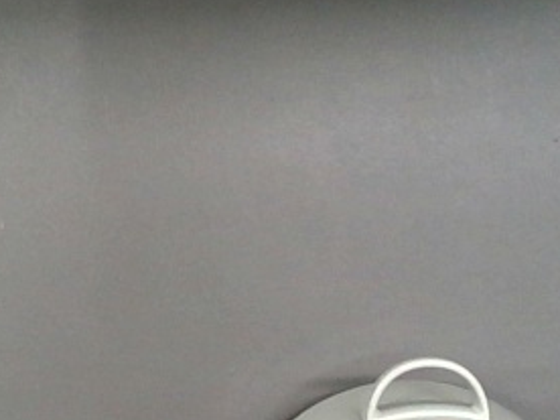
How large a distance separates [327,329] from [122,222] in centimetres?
17.0

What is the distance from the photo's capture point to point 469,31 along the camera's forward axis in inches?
23.31

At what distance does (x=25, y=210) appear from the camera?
56.7cm

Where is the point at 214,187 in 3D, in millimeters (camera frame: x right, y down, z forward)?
(-49, -15, 577)

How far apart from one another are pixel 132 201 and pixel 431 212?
21.7 cm

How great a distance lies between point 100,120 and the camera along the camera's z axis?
0.57 metres

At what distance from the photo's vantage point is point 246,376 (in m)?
0.58

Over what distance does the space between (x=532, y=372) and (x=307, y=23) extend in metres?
0.30

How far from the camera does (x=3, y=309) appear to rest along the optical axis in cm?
56.5

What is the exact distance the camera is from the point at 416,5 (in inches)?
23.22

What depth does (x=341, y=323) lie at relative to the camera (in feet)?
1.91

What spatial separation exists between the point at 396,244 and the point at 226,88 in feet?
0.55

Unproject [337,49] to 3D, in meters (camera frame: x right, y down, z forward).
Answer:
(0.039, -0.113, 0.585)

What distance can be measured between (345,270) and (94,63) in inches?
9.33

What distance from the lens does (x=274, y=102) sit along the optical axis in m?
0.58

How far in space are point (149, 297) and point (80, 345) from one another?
64 mm

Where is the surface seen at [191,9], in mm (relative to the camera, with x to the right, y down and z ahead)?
(-65, -143, 579)

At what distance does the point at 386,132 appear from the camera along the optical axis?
0.59 m
